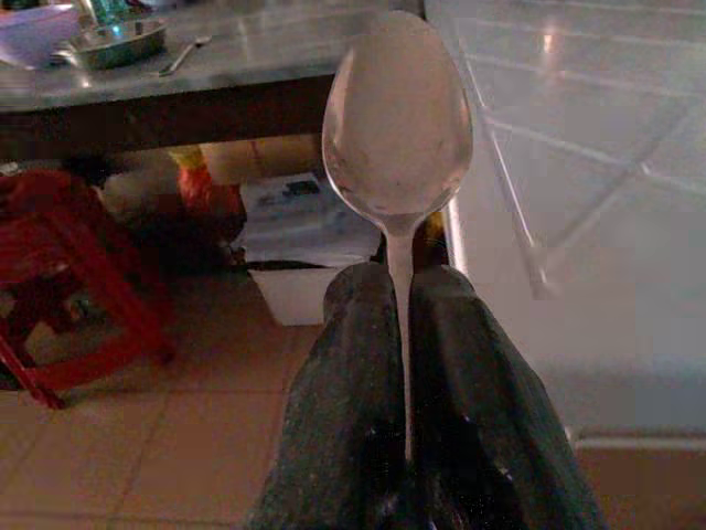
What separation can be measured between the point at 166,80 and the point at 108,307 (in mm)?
644

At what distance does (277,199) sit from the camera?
3.734 feet

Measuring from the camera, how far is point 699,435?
135 mm

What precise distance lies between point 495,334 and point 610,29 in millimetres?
509

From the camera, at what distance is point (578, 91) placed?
0.334 meters

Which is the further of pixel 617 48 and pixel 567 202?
pixel 617 48

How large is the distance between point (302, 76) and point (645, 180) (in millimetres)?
380

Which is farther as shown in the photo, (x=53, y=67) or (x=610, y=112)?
(x=53, y=67)

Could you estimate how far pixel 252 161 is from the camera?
1.107m

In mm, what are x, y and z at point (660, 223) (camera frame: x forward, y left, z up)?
(201, -140, 16)

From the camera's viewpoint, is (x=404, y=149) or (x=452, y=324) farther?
(x=404, y=149)

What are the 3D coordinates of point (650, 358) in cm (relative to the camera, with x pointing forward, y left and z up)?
(14.4, -9.8, -3.2)

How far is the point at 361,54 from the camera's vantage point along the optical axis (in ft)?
0.398

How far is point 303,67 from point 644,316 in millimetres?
438

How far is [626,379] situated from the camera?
0.139 metres

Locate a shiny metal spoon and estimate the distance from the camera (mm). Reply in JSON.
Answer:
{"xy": [397, 123], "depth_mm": 121}

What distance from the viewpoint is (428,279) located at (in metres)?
0.092

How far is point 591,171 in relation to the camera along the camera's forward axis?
0.794 feet
